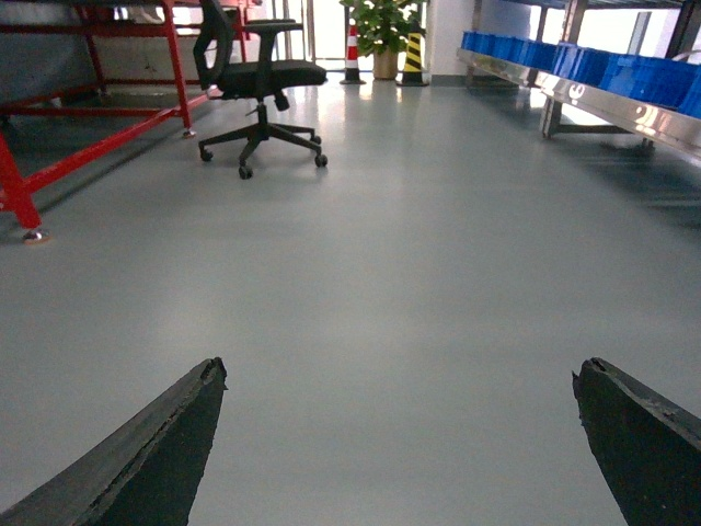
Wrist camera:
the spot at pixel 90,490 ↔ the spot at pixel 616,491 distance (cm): 9.4
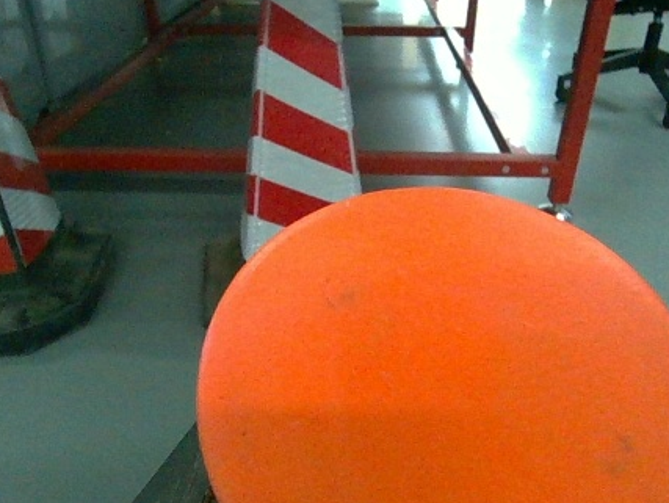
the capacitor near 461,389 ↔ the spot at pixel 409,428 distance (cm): 0.6
